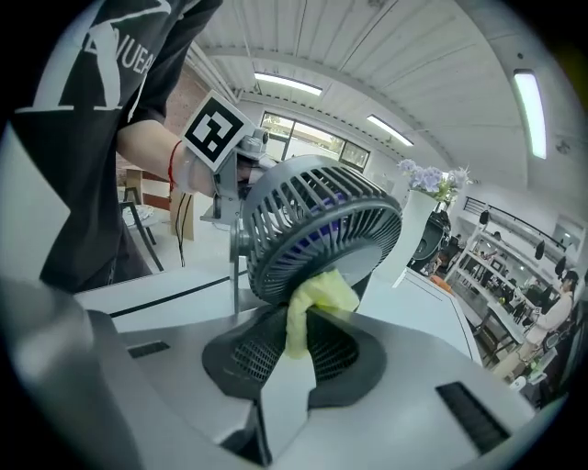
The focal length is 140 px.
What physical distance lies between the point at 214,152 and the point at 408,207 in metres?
0.413

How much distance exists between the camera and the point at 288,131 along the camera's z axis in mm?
3638

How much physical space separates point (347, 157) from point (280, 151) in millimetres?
2210

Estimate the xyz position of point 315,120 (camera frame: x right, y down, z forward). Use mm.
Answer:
(577, -3492, 3469)

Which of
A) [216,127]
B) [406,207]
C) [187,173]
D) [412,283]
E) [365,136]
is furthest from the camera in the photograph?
[365,136]

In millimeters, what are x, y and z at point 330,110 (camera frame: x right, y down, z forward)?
(930, -3455, 2992)

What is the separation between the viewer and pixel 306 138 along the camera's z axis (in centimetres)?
380.5

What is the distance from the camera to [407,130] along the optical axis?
2.268 metres

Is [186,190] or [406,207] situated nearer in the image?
[186,190]

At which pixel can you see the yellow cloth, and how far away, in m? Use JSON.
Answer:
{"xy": [298, 318], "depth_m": 0.081}

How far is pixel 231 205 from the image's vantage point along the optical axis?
0.597 feet

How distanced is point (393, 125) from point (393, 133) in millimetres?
498

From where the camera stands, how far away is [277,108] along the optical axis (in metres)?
3.181

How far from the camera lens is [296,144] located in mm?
3877

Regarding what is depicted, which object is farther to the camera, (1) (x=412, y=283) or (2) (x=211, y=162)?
(1) (x=412, y=283)

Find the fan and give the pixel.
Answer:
[316,229]

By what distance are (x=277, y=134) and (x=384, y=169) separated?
372.1cm

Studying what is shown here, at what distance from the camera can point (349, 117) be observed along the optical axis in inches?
119.91

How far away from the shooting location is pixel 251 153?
0.145 meters
